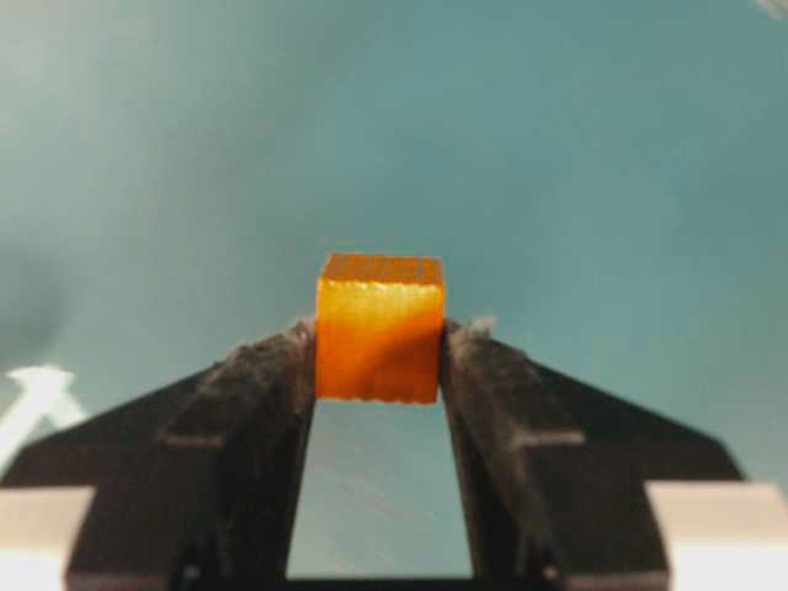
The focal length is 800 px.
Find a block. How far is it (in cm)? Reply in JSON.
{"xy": [379, 328], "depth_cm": 14.4}
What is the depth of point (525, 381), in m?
0.114
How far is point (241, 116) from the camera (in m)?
0.335
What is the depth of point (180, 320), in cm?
33.0
